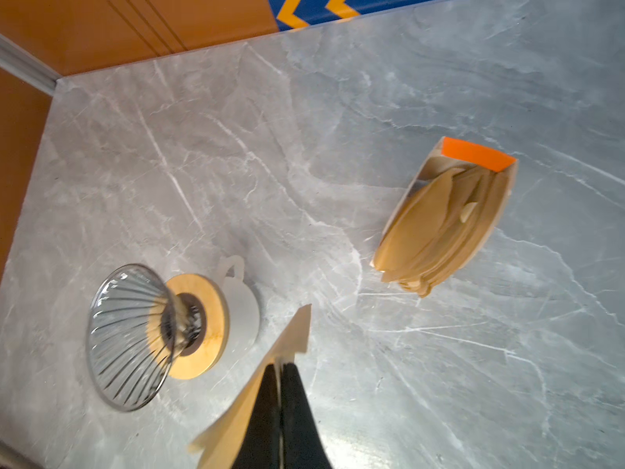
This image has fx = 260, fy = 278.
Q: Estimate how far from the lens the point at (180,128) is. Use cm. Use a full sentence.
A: The point at (180,128) appears at a camera distance of 44.3 centimeters.
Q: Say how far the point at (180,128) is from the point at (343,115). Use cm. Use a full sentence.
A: The direct distance between the point at (180,128) and the point at (343,115) works out to 28.7 centimeters.
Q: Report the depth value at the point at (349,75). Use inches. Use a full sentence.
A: The point at (349,75) has a depth from the camera of 15.0 inches.
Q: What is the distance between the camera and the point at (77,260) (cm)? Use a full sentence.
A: From the viewpoint of this photo, the point at (77,260) is 45.1 centimeters away.
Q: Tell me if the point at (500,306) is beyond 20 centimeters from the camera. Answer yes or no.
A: Yes.
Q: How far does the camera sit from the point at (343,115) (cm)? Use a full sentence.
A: The camera sees the point at (343,115) at a depth of 37.4 centimeters.
